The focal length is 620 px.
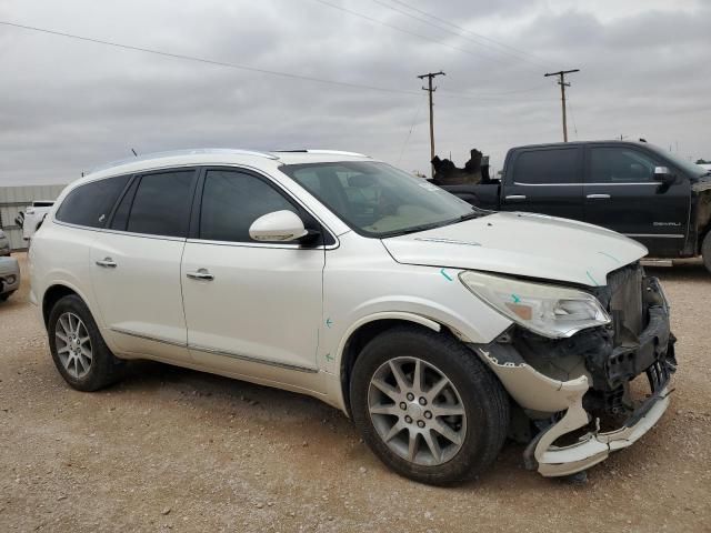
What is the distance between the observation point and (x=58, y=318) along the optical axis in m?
4.95

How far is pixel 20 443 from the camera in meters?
4.05

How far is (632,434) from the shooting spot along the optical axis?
301 centimetres

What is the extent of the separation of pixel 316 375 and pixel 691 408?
7.82 ft

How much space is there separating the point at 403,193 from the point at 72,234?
8.65 feet

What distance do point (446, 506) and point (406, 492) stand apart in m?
0.23

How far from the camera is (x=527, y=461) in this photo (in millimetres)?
2891

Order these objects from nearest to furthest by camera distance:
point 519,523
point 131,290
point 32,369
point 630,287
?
point 519,523
point 630,287
point 131,290
point 32,369

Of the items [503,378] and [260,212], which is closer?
[503,378]

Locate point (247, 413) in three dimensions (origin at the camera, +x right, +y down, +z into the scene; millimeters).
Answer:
(-754, 1024, 4297)

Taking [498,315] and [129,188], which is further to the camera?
[129,188]

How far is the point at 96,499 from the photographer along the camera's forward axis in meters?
3.28

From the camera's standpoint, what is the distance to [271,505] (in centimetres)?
311

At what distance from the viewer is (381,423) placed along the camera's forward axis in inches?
128

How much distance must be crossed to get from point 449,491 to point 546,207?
6.54m

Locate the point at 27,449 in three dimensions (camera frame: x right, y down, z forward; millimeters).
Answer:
(-2106, 1172, 3961)

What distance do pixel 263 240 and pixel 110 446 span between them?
5.55ft

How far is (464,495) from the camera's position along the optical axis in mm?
3057

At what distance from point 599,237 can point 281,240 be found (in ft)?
6.23

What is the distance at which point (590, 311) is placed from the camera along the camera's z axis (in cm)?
285

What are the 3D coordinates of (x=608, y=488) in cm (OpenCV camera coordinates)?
(125, 109, 305)

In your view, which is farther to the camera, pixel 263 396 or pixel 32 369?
pixel 32 369

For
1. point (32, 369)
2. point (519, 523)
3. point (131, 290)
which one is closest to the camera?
point (519, 523)
